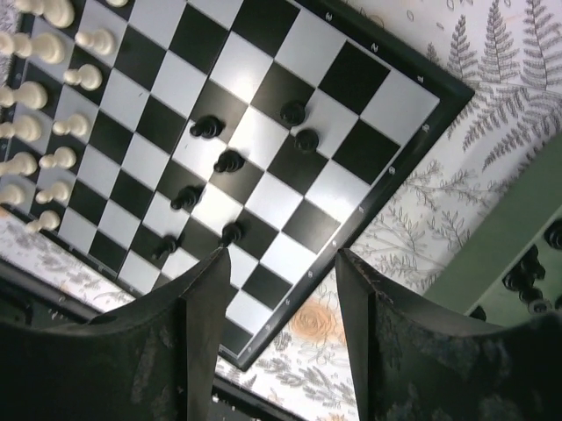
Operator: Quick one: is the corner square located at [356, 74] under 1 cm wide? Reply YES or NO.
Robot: NO
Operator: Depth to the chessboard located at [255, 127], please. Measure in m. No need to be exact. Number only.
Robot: 0.23
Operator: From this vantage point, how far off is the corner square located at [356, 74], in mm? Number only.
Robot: 202
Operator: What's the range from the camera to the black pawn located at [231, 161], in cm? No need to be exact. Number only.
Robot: 24
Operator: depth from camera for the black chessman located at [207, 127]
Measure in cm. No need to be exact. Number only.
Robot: 22
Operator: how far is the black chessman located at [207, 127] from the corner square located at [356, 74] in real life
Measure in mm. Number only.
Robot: 98
